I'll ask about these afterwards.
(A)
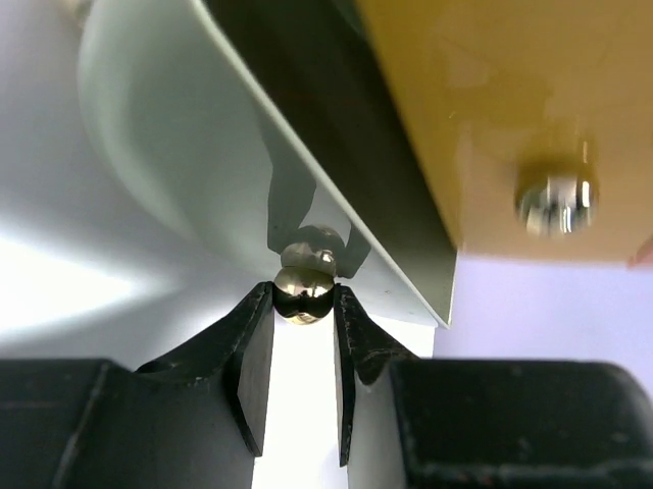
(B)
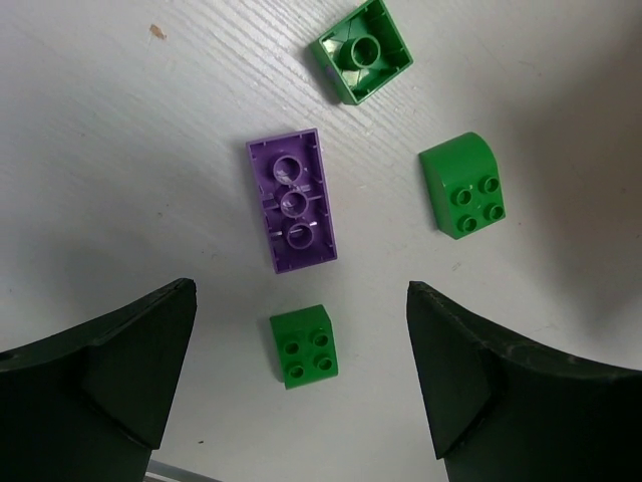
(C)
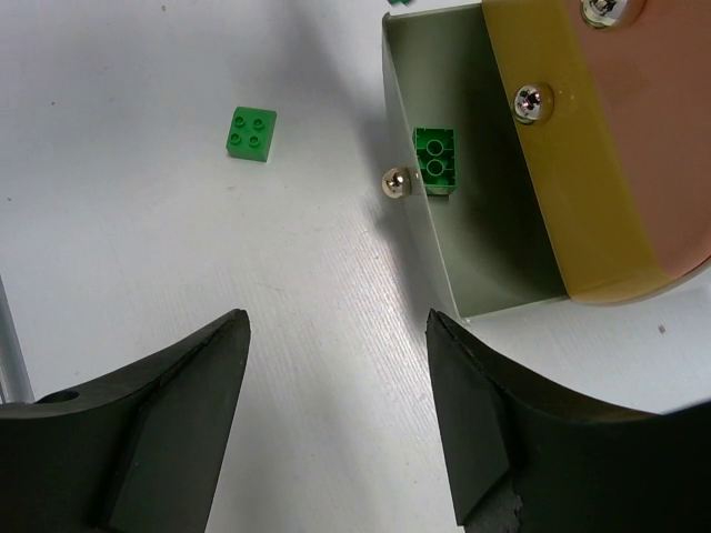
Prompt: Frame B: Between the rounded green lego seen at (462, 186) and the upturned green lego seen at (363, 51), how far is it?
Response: 8.3cm

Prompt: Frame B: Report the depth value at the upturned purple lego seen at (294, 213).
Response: 18.3cm, roughly.

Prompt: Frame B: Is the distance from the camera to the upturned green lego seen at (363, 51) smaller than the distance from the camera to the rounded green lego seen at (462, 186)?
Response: yes

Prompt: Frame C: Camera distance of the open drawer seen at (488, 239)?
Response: Somewhere near 34.6cm.

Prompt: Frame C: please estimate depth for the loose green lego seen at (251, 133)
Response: Looks like 36.5cm.

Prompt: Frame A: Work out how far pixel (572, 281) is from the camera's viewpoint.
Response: I'd estimate 64.5cm.

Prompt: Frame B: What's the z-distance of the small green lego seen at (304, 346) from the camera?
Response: Approximately 21.3cm.

